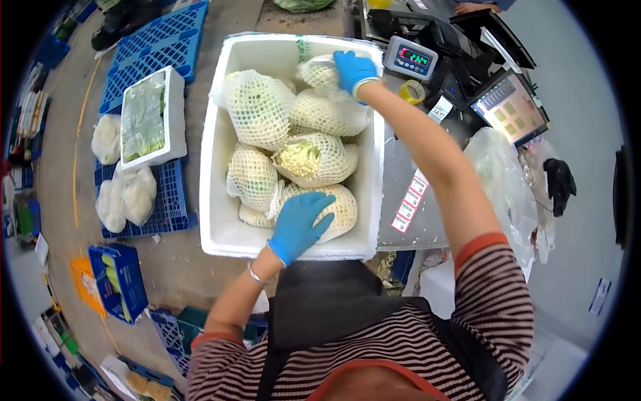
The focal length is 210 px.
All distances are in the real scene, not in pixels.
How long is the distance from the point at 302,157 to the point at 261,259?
0.25 metres

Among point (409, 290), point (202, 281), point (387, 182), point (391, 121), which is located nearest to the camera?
point (391, 121)

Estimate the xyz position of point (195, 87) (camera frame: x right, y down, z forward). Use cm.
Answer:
(-99.9, -91.8, 130.2)

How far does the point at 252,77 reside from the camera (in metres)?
0.40

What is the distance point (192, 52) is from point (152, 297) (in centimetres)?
212.0

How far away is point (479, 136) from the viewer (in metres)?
0.61

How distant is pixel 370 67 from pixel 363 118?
146 mm

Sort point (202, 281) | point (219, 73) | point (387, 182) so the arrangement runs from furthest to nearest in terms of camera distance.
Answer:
1. point (202, 281)
2. point (387, 182)
3. point (219, 73)

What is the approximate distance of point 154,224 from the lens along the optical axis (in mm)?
1158

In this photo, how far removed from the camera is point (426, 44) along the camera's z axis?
632 millimetres

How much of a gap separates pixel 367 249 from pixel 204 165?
453 mm

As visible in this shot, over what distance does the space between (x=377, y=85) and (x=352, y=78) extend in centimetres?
5.5

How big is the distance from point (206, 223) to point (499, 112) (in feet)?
3.66

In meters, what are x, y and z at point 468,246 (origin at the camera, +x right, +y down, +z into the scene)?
(0.180, 0.057, 0.190)

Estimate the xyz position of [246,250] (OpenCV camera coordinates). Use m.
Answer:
(-0.171, 0.128, 0.475)

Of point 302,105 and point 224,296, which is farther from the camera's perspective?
point 302,105

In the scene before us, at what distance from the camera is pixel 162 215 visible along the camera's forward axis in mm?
1142

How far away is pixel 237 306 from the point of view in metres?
0.33

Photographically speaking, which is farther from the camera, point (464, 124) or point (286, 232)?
point (464, 124)

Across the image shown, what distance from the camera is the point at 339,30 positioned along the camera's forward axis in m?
0.77

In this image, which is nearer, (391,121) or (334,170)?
(391,121)

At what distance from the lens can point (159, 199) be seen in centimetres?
112.7

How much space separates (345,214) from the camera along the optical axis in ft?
1.75
